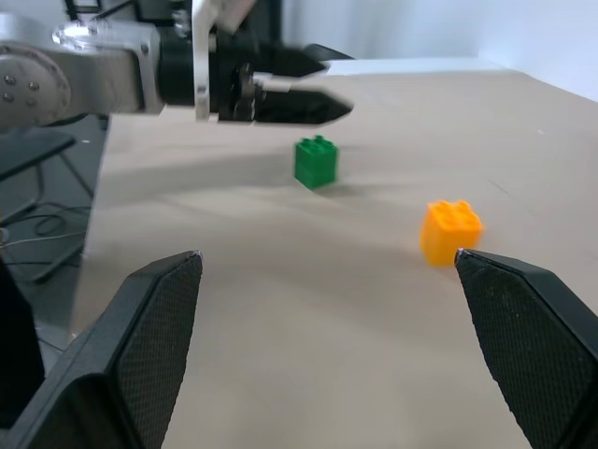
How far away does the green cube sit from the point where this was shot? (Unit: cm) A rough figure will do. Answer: approximately 33cm
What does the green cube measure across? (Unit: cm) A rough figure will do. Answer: approximately 4cm
